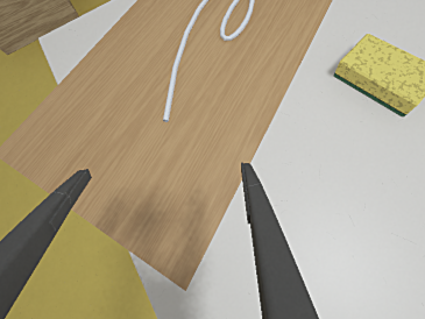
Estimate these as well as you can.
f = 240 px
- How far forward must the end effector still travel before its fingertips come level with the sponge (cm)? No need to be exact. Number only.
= 16
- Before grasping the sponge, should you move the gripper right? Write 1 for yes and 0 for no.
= 1
